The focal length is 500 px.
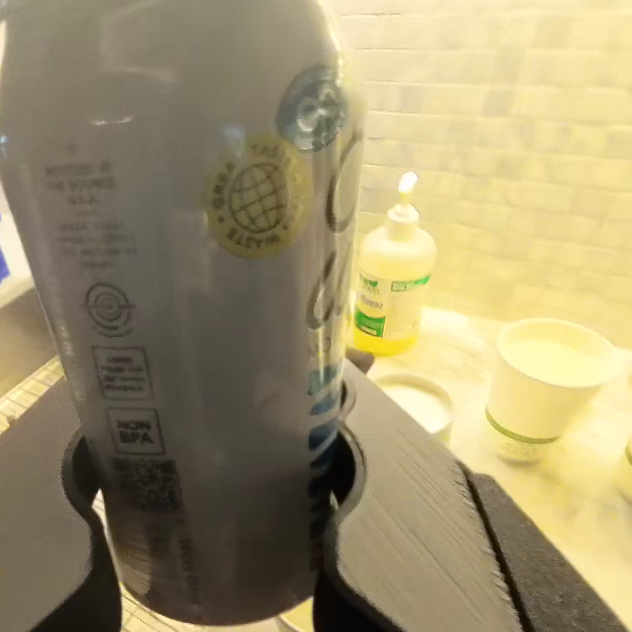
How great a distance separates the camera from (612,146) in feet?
1.83

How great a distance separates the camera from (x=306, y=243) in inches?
3.11

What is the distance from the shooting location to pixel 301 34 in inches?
2.94

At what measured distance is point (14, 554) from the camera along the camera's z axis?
6.3 centimetres

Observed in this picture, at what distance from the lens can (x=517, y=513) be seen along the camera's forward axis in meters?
0.09

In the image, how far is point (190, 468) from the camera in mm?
85

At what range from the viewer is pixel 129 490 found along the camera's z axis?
0.09m

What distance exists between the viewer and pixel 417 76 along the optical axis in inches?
23.21

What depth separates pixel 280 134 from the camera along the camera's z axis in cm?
7.3
